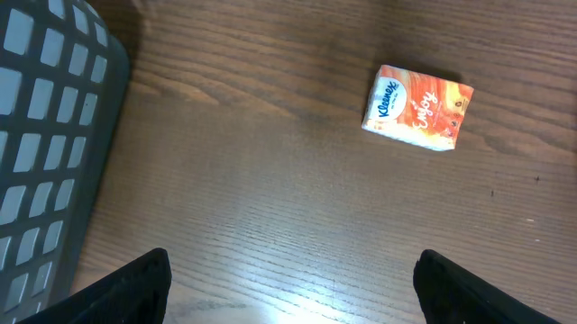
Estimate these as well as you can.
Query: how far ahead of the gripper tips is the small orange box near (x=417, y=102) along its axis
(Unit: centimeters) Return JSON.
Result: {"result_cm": 15.7}
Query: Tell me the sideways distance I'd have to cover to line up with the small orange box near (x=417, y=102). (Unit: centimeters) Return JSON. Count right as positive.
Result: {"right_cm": 10.1}
